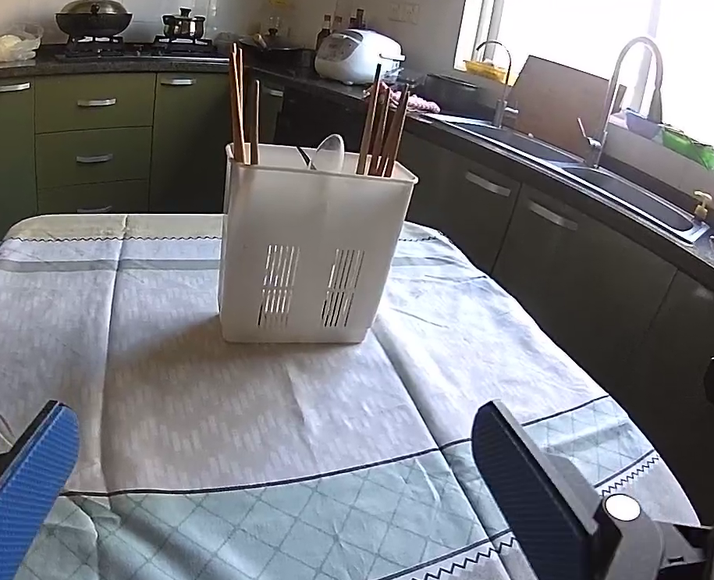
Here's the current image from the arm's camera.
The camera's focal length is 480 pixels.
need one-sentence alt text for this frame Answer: A white slotted container of chopsticks stands on a cloth-covered table in a kitchen, with gripper jaws open in the foreground.
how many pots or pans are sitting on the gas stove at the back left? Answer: There are two on the stove.
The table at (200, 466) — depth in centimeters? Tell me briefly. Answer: Measured from the camera, the table at (200, 466) is 28.2cm away.
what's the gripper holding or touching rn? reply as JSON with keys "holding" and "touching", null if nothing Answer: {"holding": null, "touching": null}
